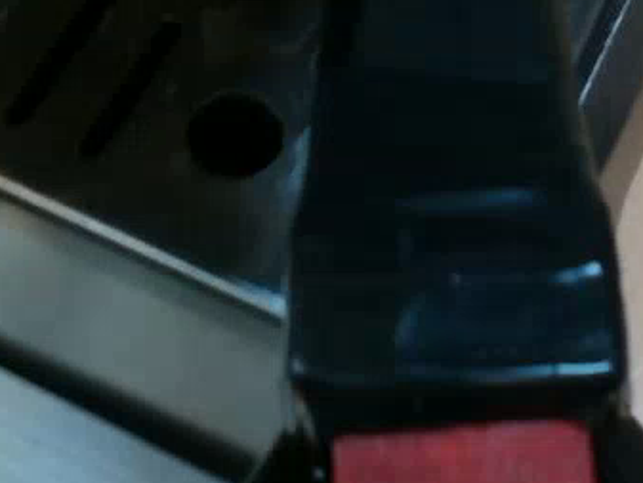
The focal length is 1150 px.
farther from viewpoint the point at (138, 20) vs the point at (340, 165):
the point at (138, 20)
3D distance between the point at (600, 111) and the point at (35, 62):
113mm
the point at (35, 62) depth (from camera):
235mm
the point at (636, 270)/the point at (285, 115) farther from lens:
the point at (636, 270)
the point at (340, 165)–the point at (285, 115) distance:
135mm
nearer item, the point at (348, 384) vs the point at (600, 111):
the point at (348, 384)
the point at (138, 20) to the point at (348, 384) straight line:
167mm
